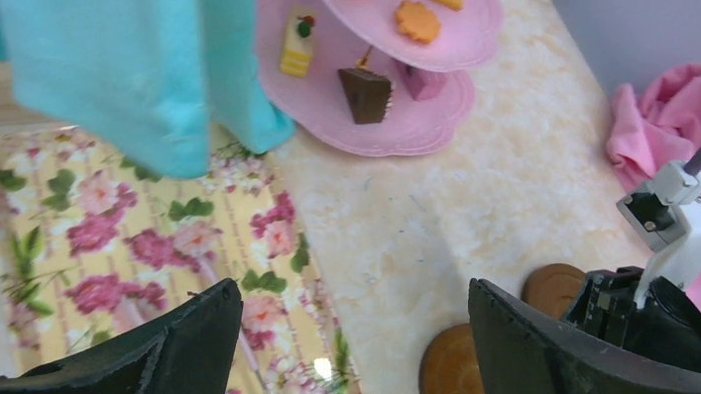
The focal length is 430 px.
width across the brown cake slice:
1.9 inches
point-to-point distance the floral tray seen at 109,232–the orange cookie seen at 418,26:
12.0 inches
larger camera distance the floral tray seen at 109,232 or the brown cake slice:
the brown cake slice
